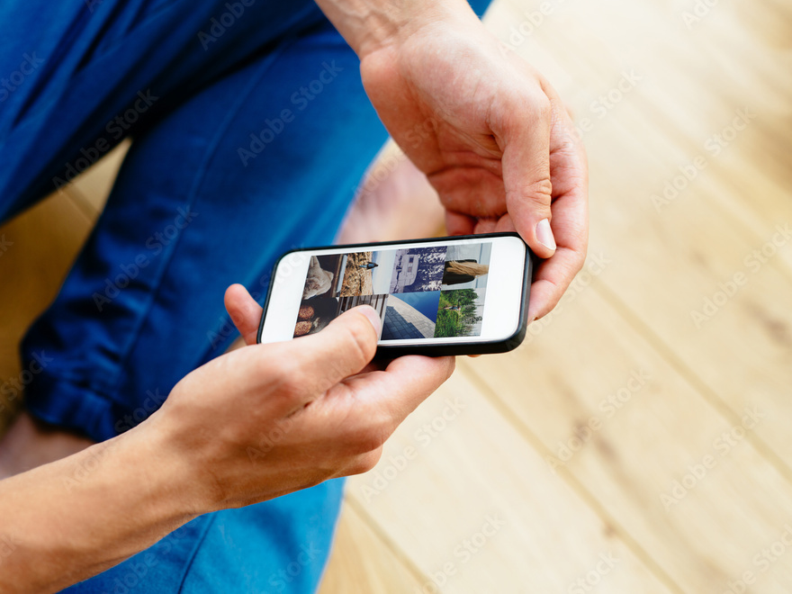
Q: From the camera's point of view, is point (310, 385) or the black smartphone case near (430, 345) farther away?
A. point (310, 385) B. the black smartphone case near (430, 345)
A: B
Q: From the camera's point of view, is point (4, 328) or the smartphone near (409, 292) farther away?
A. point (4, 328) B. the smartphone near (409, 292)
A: A
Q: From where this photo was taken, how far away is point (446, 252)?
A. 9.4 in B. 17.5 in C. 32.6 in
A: B
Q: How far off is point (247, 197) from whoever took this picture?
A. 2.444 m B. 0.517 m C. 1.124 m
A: B
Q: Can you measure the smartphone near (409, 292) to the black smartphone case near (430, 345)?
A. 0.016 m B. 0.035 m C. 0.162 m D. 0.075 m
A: B
